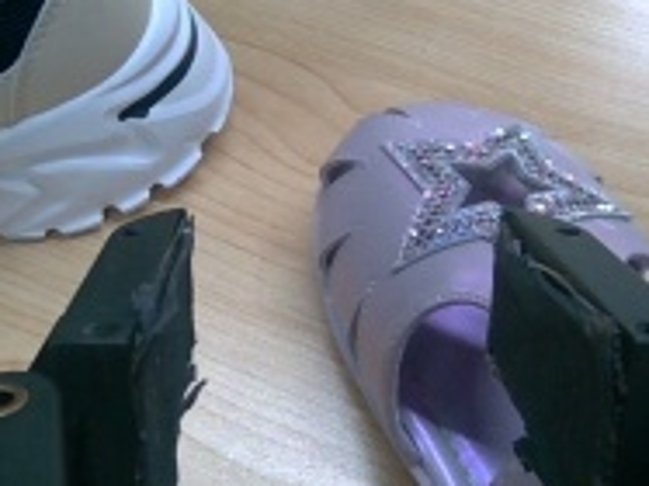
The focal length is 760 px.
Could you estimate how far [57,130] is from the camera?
184 mm

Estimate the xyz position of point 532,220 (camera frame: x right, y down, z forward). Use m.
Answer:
(0.026, -0.003, 0.096)

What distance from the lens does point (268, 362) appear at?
0.18m

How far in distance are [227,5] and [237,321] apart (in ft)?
0.42

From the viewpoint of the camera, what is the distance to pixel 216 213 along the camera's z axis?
0.691 ft

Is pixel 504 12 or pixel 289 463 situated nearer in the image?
pixel 289 463

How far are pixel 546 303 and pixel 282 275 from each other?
119mm

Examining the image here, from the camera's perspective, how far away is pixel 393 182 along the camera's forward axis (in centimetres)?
16.1

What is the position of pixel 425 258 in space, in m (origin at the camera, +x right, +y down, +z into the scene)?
(0.019, 0.003, 0.147)

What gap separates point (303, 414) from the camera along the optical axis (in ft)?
0.58

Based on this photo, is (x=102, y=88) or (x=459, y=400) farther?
(x=102, y=88)

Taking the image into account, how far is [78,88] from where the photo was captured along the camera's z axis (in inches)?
7.15

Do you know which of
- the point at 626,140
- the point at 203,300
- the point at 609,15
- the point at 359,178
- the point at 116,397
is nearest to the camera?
the point at 116,397

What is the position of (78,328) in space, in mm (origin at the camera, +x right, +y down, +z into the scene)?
(-24, 8, 73)

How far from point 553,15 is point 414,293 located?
0.15 metres

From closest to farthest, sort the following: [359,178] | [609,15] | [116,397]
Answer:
1. [116,397]
2. [359,178]
3. [609,15]

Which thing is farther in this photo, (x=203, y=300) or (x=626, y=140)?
(x=626, y=140)

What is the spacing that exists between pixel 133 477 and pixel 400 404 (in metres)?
0.08

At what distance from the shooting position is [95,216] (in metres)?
0.20

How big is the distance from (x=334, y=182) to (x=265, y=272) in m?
0.04

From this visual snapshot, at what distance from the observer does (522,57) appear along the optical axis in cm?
24.5

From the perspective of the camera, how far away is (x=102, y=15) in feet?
0.58
